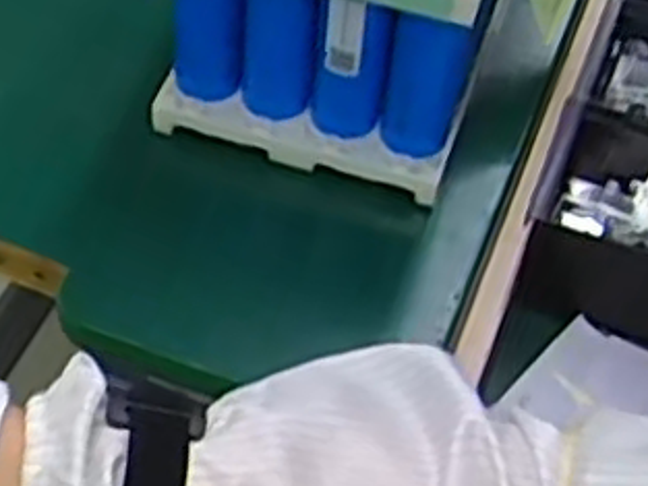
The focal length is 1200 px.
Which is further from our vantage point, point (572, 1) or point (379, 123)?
point (572, 1)

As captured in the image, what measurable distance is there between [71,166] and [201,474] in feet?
1.185

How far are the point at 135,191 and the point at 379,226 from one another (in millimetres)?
148

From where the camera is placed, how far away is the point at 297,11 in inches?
24.38

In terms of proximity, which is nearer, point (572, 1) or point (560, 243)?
point (560, 243)

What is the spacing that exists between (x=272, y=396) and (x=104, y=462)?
0.240 ft

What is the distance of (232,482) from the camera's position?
1.307ft

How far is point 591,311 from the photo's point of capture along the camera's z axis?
0.670 metres

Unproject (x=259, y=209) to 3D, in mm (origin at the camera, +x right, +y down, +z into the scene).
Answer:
(-38, -19, 705)

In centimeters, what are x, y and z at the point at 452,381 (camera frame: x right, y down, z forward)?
(4.7, 5.1, 43.5)

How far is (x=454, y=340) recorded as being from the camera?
2.102 feet

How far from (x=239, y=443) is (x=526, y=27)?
42.3 cm

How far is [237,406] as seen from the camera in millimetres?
430

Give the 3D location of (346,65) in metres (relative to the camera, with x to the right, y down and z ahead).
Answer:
(0.012, -0.094, 0.644)

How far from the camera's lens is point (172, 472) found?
1.328 feet

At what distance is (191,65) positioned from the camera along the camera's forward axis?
0.698 meters

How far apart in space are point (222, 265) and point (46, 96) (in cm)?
15.0

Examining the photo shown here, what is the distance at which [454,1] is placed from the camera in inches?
22.73

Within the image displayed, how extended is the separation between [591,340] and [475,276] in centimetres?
8.4

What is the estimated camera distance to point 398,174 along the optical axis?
676mm
